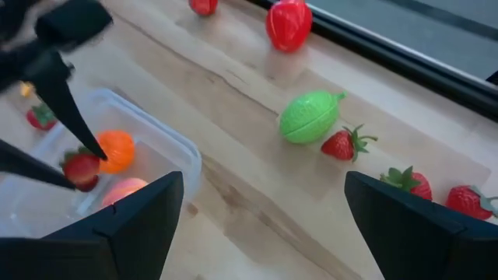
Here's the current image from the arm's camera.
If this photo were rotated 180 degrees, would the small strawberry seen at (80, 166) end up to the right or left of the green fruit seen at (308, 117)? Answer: right
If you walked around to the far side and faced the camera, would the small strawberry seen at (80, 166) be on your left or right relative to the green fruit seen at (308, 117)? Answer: right
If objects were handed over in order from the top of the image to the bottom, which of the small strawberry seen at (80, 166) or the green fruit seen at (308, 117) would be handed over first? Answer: the green fruit
